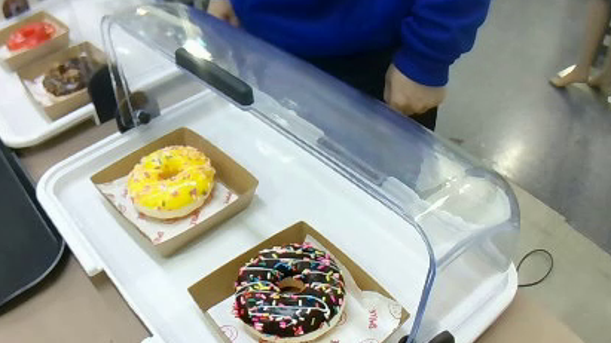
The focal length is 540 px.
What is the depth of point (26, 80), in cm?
79.5
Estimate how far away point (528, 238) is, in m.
1.47
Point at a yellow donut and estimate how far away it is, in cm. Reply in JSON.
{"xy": [170, 183], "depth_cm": 55.2}
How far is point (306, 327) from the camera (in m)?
0.42
